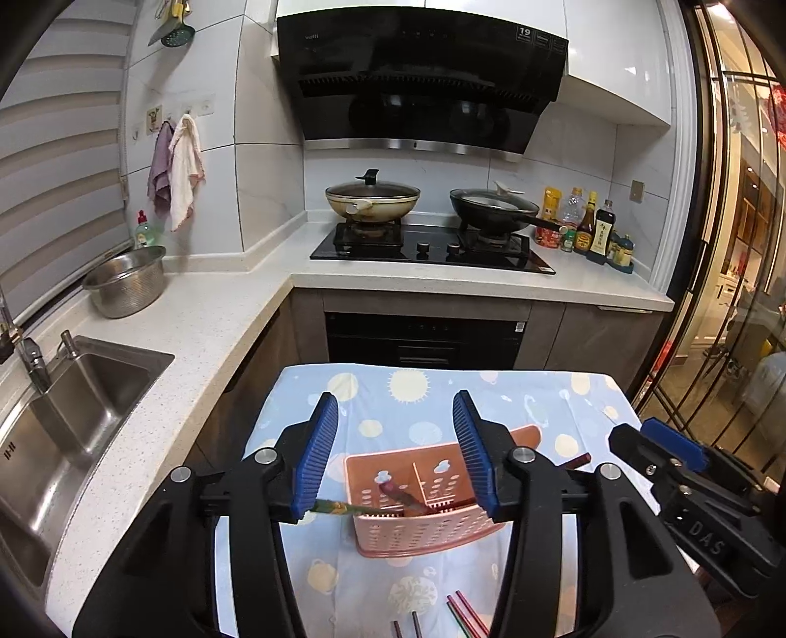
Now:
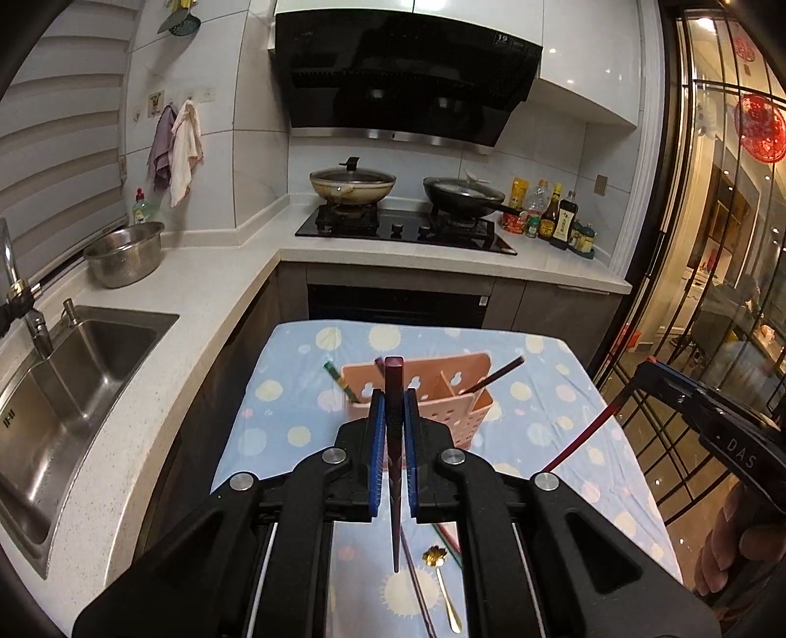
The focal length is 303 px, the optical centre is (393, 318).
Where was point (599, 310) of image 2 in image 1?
[641, 331]
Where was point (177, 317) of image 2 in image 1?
[173, 357]
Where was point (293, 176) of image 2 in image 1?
[309, 192]
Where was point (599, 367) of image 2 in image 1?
[638, 389]
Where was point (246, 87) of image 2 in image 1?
[247, 96]
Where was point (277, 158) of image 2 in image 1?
[290, 173]
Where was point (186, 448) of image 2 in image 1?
hidden
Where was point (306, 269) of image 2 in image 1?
[322, 295]
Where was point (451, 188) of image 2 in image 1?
[481, 200]
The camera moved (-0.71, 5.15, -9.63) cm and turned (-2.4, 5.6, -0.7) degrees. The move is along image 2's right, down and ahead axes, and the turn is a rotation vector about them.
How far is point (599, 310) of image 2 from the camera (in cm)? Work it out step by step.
Same point in image 1: (641, 331)
Lens distortion: too large to triangulate
Estimated depth ≈ 102.1 cm
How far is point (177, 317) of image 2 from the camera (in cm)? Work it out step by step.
Same point in image 1: (173, 357)
Lens distortion: too large to triangulate
Estimated depth ≈ 49.2 cm
